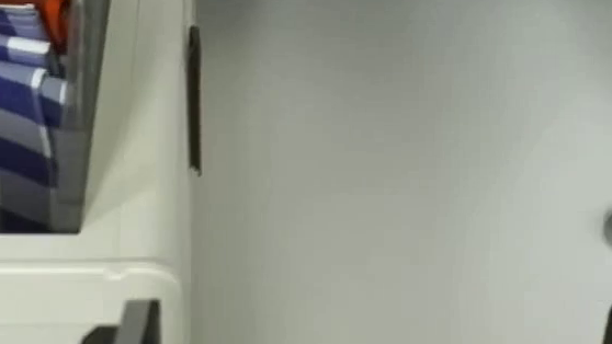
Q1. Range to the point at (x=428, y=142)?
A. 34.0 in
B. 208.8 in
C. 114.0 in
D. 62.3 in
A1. A. 34.0 in

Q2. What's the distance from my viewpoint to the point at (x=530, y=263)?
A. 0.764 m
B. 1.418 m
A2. A. 0.764 m

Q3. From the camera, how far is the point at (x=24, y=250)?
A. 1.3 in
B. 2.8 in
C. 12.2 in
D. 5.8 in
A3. C. 12.2 in

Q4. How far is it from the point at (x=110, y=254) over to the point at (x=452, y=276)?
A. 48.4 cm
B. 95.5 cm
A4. A. 48.4 cm

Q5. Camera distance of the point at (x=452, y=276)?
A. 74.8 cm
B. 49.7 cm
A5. A. 74.8 cm

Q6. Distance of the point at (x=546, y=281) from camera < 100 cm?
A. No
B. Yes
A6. B. Yes

